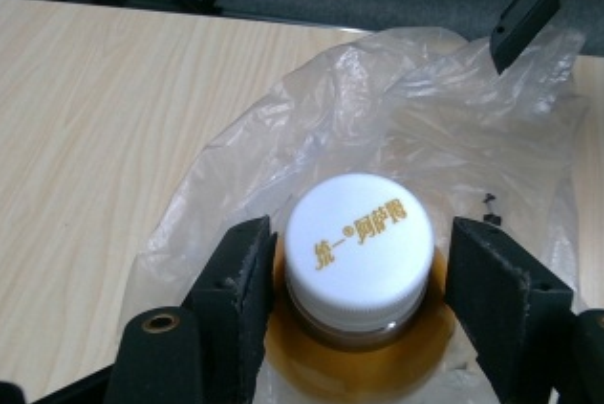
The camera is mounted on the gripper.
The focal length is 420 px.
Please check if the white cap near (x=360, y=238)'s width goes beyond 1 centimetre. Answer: yep
